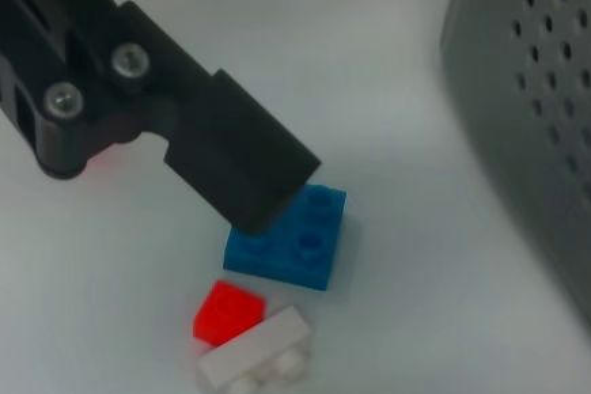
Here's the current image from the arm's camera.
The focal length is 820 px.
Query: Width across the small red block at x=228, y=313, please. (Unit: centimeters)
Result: roughly 1.5 cm
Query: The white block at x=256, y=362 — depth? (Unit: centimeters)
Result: roughly 21.6 cm
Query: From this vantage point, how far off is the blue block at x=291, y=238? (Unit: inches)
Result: roughly 9.5 in
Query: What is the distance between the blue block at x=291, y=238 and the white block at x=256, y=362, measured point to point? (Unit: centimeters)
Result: roughly 4.4 cm
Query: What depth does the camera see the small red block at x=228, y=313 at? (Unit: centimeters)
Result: roughly 22.7 cm
